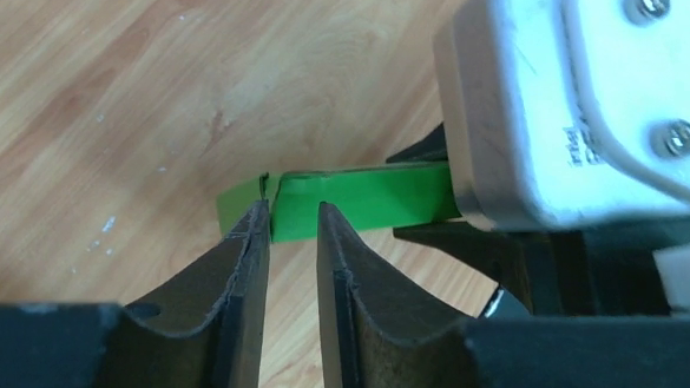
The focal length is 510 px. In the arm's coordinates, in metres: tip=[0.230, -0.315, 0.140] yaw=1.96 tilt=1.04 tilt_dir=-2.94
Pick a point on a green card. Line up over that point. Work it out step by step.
Green card: pixel (393, 195)
Spot straight below the gripper: (218, 213)
Gap right in the picture ≈ 0.051 m
Gap up in the picture ≈ 0.007 m
Picture right, in the arm's axes = (cos(yaw), sin(yaw)) = (cos(1.96), sin(1.96)) = (-0.379, 0.925)
Picture up, in the arm's axes = (-sin(yaw), cos(yaw)) = (-0.925, -0.379)
Move = gap right * picture right + gap up * picture up = 0.051 * (-0.379, 0.925) + 0.007 * (-0.925, -0.379) = (-0.026, 0.045) m
Goal = tip + move = (0.230, -0.315) + (-0.026, 0.045) = (0.204, -0.270) m
Distance to move = sqrt((-0.026)^2 + 0.045^2) = 0.052 m
Lined up already (within 0.02 m)? 0.052 >= 0.02, so no
